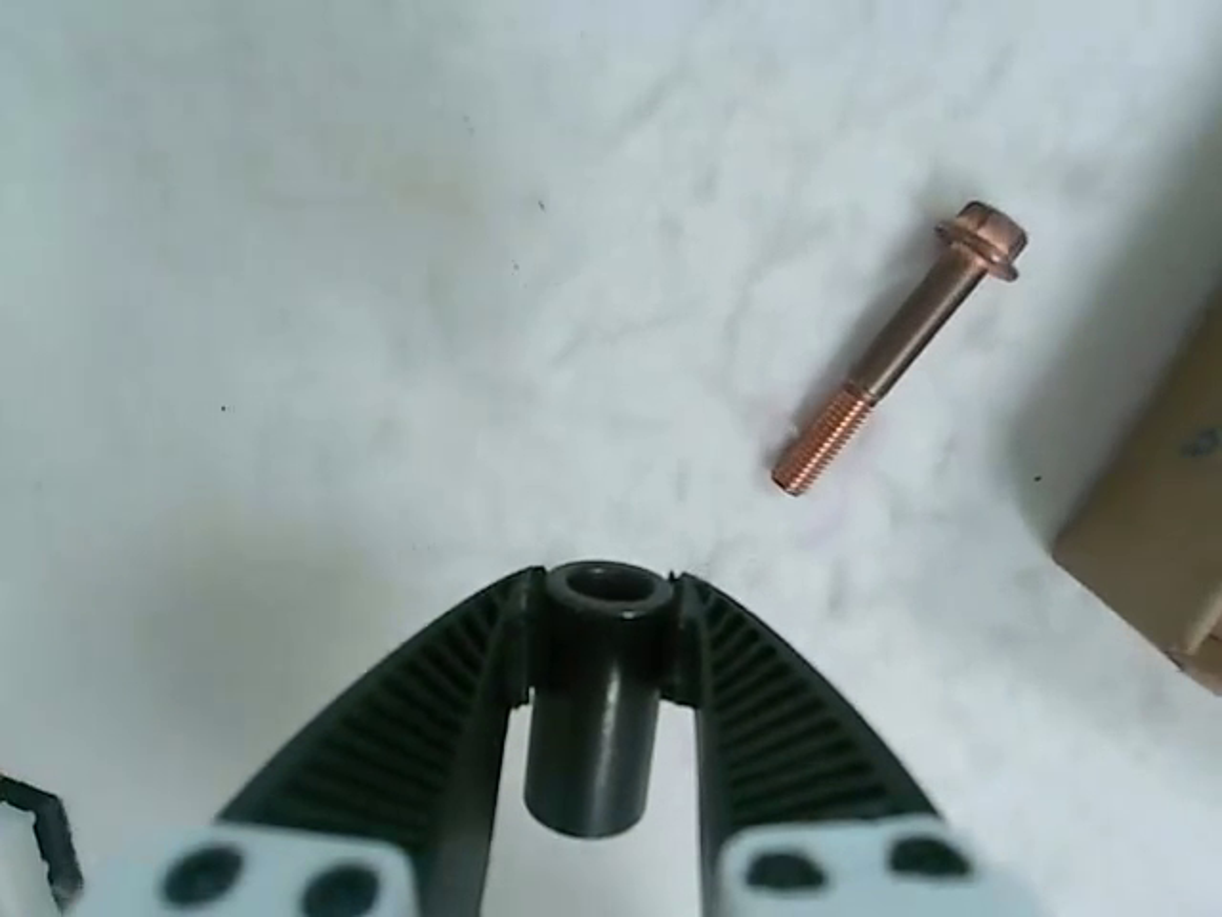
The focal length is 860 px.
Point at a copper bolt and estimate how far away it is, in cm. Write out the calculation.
Location: (902, 344)
Edges: (787, 442), (1009, 218)
Apparent span = sqrt((1009 - 787)^2 + (442 - 218)^2) = 315 px
Physical span: about 6.7 cm
Depth = focal length * physical span / apparent span = 860 * 6.7 / 315 = 18.3 cm
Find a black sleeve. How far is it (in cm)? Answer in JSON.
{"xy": [596, 709], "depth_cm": 12.5}
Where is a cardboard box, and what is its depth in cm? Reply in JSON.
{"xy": [1163, 522], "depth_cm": 18.0}
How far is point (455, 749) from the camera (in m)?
0.094
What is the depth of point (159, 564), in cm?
21.9
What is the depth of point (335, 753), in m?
0.091
